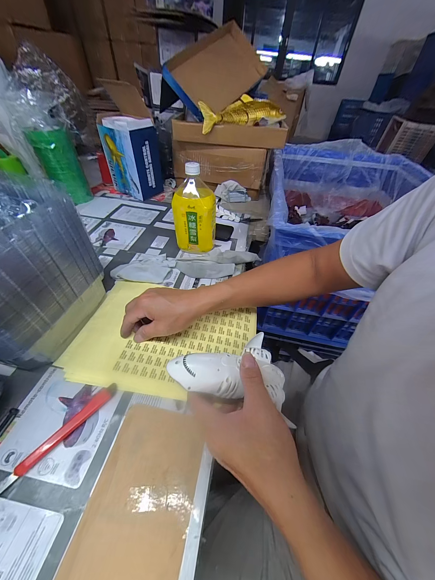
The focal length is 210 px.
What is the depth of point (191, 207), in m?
0.462
